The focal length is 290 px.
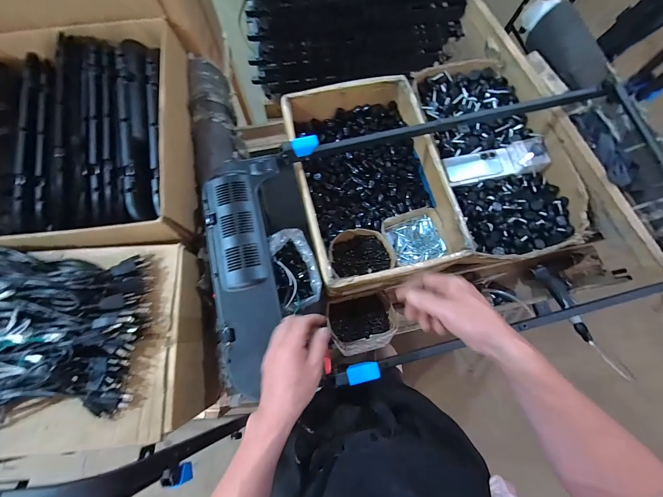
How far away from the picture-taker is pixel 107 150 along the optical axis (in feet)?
1.96

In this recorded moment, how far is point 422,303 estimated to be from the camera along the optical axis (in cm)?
41.0

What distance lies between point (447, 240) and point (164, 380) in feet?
2.27

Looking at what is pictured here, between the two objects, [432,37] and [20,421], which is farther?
[432,37]

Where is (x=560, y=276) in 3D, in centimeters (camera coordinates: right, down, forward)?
(69.8, 8.6, 86.8)

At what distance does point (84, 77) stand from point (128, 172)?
256mm

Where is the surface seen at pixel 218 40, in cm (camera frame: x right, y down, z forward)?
(-38.8, -71.7, 98.3)

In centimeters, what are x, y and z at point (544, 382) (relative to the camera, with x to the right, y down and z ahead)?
(25.7, 16.2, 34.3)

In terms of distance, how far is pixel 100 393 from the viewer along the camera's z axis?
0.47 m

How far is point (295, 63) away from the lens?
1.70 metres

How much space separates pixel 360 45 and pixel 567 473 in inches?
70.12

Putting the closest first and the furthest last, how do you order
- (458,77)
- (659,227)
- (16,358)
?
(16,358) → (659,227) → (458,77)

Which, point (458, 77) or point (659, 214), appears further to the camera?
point (458, 77)

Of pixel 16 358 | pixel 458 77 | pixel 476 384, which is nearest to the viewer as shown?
pixel 16 358

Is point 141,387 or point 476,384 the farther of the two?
point 476,384

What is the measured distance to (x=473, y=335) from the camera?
1.222 feet

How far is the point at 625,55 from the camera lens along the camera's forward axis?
1.88 meters

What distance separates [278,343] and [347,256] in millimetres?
391

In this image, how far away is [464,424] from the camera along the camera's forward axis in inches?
50.57

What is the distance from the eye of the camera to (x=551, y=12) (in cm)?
88.4

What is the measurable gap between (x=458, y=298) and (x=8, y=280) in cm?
70.9

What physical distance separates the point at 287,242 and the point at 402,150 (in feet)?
1.43

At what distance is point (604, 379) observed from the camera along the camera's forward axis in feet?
3.92
